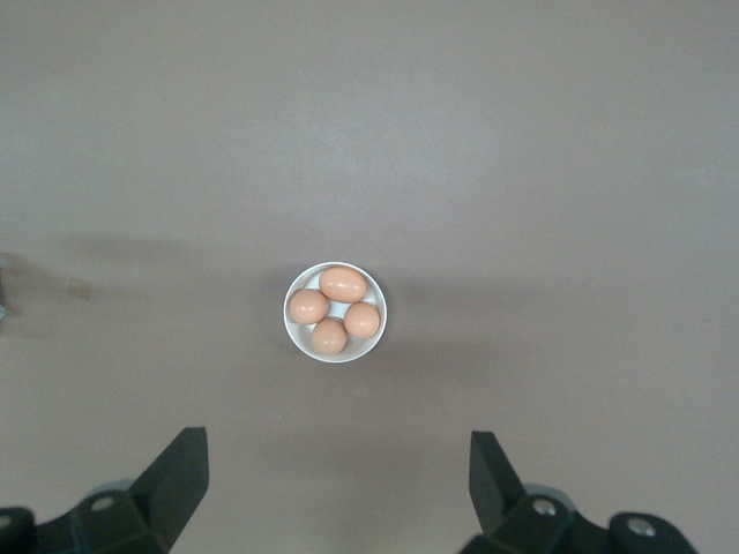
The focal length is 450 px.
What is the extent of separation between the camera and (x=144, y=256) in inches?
21.96

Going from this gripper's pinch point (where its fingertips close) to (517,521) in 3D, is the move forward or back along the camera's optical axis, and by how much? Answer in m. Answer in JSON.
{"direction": "back", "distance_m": 0.064}

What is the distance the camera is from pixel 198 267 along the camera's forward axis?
558 millimetres

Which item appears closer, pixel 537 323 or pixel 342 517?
pixel 537 323

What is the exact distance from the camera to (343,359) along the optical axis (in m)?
0.527

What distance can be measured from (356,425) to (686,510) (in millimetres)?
456

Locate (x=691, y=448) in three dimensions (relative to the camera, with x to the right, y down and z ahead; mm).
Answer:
(417, 222, 580)

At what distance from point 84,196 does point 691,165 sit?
0.738 m

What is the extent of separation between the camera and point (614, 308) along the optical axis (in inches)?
21.87

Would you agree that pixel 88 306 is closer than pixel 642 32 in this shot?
No

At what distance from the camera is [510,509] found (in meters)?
0.109

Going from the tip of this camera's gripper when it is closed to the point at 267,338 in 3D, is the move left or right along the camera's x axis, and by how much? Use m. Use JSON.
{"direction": "left", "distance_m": 0.123}

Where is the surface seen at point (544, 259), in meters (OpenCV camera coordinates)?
(0.212, -0.024, 0.549)

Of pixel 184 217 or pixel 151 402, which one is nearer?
pixel 184 217

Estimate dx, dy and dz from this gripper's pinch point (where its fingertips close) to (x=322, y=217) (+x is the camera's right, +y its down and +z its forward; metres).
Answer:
(-0.050, -0.135, 0.382)

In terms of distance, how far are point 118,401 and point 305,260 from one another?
315mm

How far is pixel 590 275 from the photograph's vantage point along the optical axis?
0.550 meters

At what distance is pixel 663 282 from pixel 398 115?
385mm

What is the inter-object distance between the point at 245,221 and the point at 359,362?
228mm

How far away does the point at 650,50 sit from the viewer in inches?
20.14

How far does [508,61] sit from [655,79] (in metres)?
0.172

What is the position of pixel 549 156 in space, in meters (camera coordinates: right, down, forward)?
(0.211, -0.146, 0.531)

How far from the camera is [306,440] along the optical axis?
1.932 ft

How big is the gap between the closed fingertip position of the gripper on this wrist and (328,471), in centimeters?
47.7

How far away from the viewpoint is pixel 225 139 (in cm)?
53.5
